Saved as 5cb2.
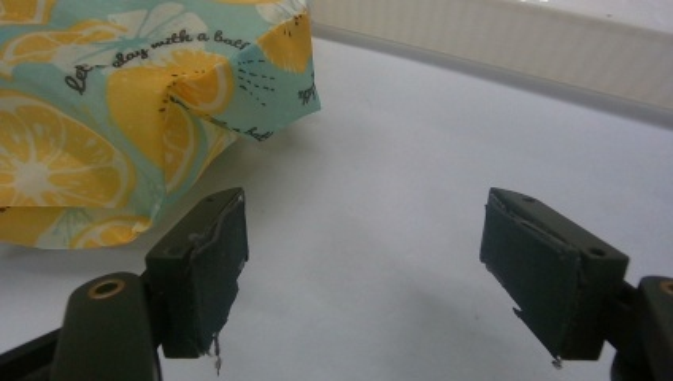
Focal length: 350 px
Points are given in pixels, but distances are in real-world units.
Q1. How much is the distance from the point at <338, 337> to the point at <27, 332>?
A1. 11.2 cm

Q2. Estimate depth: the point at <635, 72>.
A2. 16.2 cm

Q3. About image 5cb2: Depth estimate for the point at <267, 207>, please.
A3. 15.3 cm

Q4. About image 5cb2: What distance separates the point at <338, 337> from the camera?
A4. 12.3 cm

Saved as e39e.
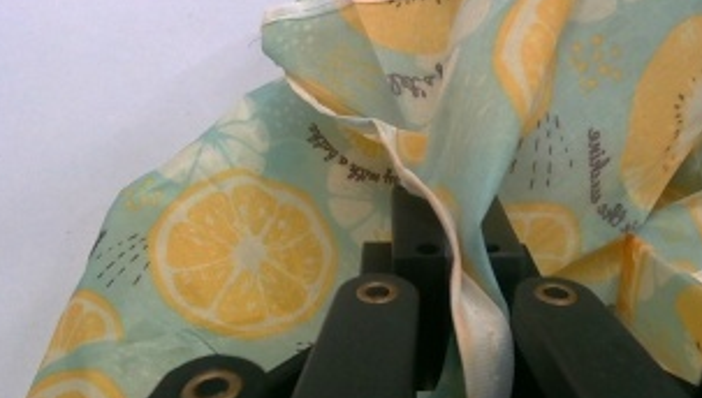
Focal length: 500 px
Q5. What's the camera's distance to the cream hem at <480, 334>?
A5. 7.3 cm

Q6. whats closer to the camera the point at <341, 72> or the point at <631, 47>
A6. The point at <631, 47>

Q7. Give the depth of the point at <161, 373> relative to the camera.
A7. 13.0 cm

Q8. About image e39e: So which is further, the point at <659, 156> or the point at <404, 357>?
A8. The point at <659, 156>

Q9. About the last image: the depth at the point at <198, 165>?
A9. 16.5 cm

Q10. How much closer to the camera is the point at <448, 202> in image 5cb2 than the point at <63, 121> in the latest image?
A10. 4.9 cm

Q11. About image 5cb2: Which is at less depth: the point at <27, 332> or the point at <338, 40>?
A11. The point at <27, 332>

